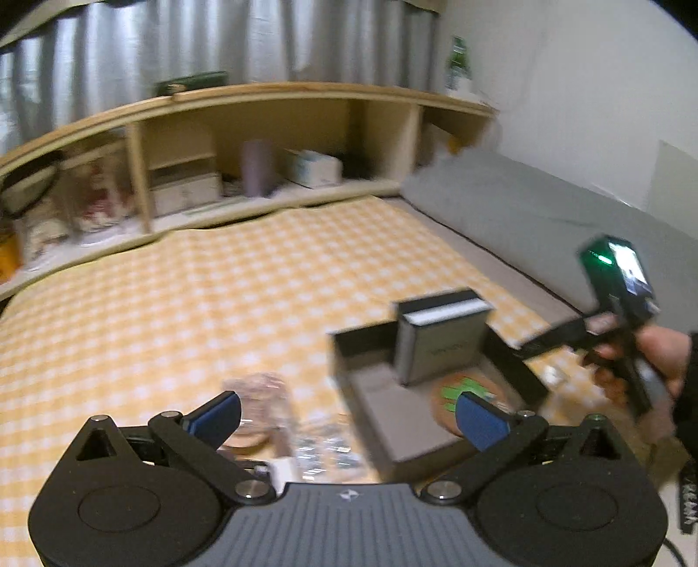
Checking the tray at (x=515, y=371) against the point at (x=224, y=219), the farther from the camera turns out to be the point at (x=224, y=219).
The 3D distance between the CHANEL box at (x=441, y=345) and the tray at (x=515, y=371) comes to 0.101 m.
From the lens, the CHANEL box at (x=441, y=345) is about 0.371 m away.
Depth comparison of the point at (x=155, y=423) and the point at (x=219, y=63): the farther is the point at (x=219, y=63).
